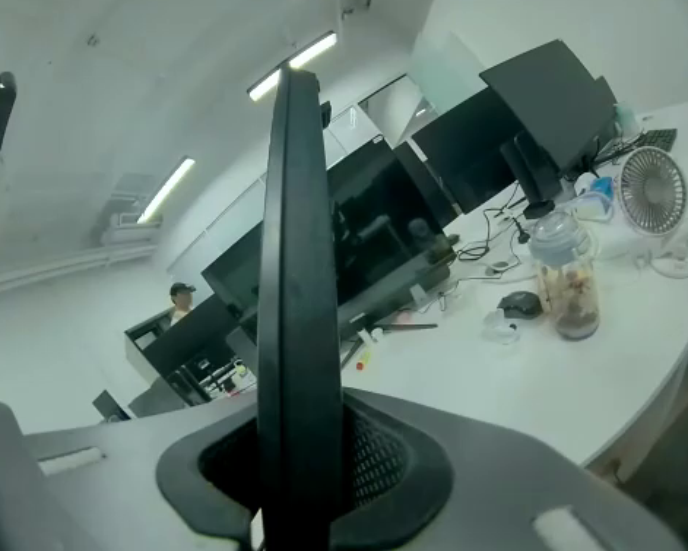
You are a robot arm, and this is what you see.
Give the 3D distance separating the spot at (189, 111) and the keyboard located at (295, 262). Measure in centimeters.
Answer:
Roughly 358 cm.
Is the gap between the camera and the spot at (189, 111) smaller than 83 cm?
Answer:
No.
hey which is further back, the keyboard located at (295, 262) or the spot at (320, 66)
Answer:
The spot at (320, 66).
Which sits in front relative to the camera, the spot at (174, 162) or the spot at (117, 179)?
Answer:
The spot at (117, 179).
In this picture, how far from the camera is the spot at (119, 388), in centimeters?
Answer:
Roughly 174 cm.
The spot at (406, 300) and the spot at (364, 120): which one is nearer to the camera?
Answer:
The spot at (406, 300).
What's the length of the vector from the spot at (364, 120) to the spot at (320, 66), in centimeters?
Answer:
Roughly 114 cm.
